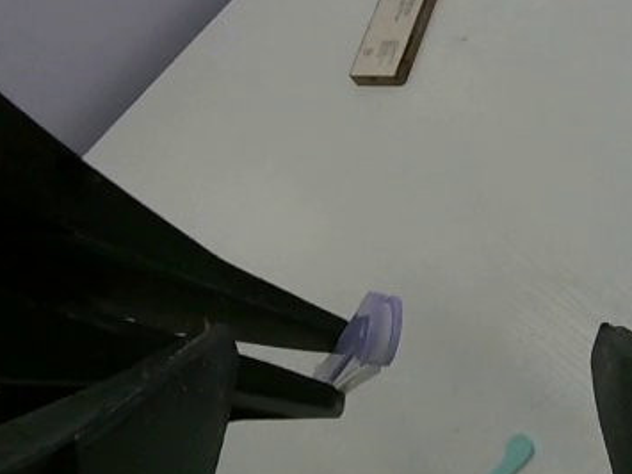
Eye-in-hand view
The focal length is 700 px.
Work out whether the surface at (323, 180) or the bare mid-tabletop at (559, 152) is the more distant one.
The surface at (323, 180).
